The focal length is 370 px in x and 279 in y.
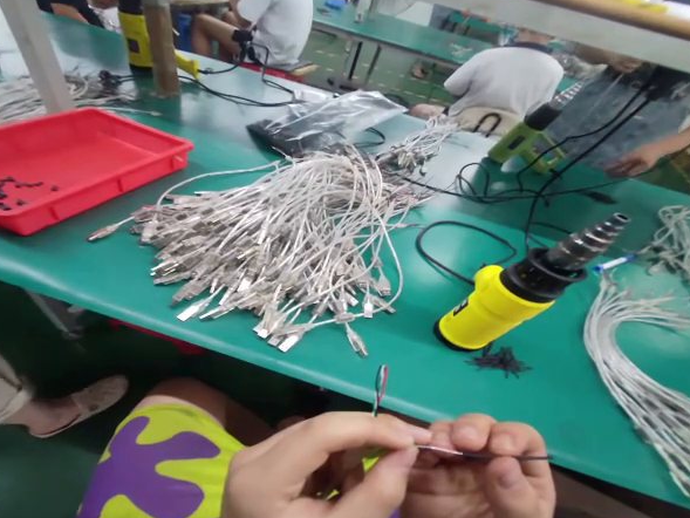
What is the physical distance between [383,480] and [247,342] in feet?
1.055

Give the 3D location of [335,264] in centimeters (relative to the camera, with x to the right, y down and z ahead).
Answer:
(-1.6, 1.2, 55.0)

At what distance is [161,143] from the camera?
2.259ft

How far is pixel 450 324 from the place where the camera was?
503mm

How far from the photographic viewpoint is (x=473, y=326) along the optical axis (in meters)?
0.477

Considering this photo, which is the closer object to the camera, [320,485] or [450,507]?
[320,485]

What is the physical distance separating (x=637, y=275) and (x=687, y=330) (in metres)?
0.166

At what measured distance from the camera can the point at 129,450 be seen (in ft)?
1.462

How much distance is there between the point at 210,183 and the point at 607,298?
0.810m

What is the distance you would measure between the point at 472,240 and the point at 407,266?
0.753 feet

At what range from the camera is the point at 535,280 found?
0.414 meters

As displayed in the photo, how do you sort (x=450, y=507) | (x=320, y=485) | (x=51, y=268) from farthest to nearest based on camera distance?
(x=51, y=268)
(x=450, y=507)
(x=320, y=485)

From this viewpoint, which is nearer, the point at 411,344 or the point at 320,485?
the point at 320,485

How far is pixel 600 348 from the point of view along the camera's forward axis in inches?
23.49

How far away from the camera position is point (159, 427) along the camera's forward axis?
0.480 m

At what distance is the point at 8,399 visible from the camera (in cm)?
69.4

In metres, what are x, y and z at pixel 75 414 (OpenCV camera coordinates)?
(-0.698, 0.533, 0.882)

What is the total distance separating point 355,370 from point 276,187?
0.374m

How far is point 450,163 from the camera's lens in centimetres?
105.0

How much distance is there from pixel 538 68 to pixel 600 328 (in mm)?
1621

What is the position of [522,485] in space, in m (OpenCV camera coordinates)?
(0.082, 0.139, 0.168)

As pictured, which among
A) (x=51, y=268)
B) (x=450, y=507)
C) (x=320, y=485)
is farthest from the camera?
(x=51, y=268)
